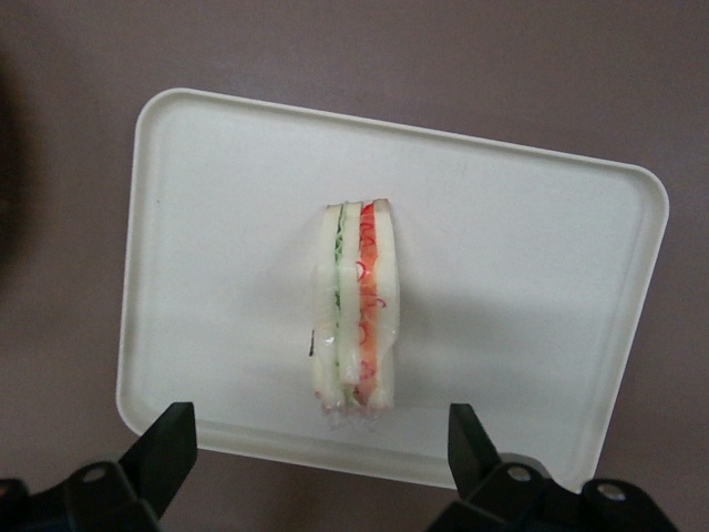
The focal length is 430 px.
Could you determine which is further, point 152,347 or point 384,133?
point 152,347

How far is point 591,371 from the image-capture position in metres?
0.327

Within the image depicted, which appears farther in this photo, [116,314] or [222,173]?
[116,314]

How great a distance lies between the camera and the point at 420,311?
0.321 m

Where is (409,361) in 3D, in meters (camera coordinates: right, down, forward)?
(0.039, 0.069, 0.328)

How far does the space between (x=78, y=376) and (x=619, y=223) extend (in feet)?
1.399

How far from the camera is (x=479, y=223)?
0.309 m

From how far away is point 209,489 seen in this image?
350mm

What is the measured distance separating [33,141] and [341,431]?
0.312 meters

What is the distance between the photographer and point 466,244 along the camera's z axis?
312 millimetres

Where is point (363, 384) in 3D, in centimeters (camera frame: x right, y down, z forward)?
(0.4, 6.8, 25.9)

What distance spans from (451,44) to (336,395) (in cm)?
24.4

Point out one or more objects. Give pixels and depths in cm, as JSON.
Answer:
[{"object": "tray", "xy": [521, 288], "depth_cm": 31.7}, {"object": "sandwich", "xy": [357, 306], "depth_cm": 26.0}]

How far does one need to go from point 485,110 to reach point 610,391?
233mm

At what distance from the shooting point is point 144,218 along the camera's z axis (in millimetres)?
312

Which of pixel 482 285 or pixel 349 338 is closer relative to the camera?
pixel 349 338

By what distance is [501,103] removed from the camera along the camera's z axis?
29.6 centimetres

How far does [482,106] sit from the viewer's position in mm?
297
